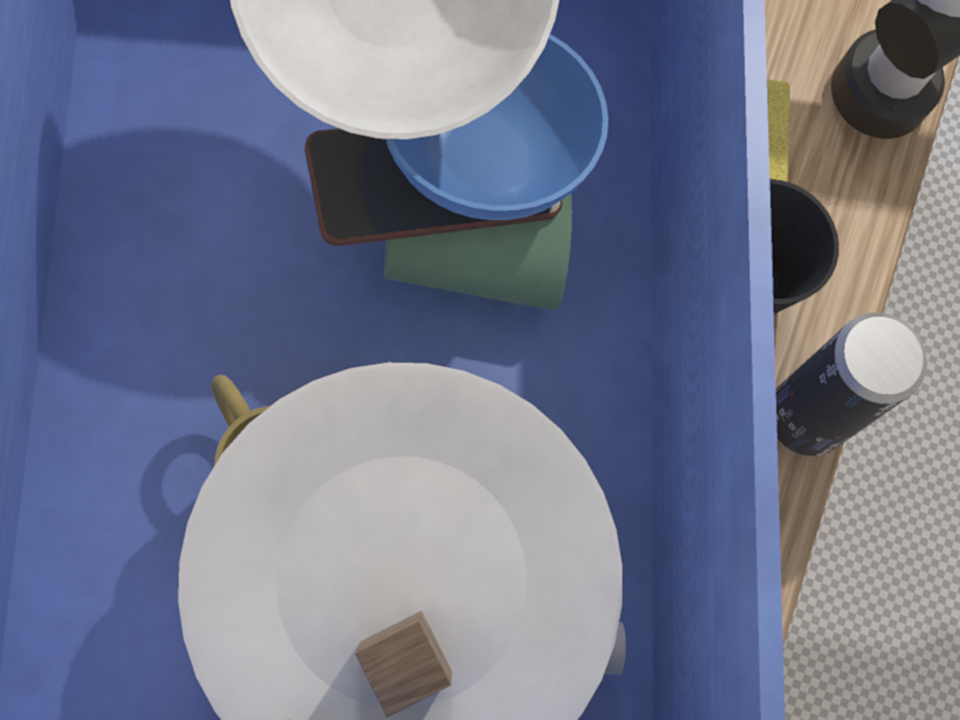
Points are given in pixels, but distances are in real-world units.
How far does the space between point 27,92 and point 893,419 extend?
1.164 m

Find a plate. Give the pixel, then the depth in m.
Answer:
(394, 541), 0.823 m

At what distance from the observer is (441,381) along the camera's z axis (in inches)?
32.17

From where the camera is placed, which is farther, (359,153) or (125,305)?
(125,305)

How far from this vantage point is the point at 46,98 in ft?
2.950

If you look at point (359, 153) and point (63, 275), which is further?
point (63, 275)

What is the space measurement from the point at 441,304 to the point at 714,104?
22.0 cm

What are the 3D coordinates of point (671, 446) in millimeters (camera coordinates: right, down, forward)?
(113, 51, 903)

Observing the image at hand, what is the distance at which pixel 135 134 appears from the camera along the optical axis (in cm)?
97.6

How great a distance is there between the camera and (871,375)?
84.6 cm

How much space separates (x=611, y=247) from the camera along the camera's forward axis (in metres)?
0.992

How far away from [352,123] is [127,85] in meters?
0.246

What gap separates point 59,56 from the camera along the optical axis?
36.71 inches

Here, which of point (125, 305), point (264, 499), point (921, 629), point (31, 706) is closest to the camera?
point (264, 499)

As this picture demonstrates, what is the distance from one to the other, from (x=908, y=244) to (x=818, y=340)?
86.5 centimetres

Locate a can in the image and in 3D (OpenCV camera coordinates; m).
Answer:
[849,383], at (0.204, 0.013, 0.846)

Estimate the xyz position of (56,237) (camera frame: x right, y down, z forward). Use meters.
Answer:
(-0.262, -0.076, 0.950)

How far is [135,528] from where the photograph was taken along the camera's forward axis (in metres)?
0.903

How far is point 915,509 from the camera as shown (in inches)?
67.18
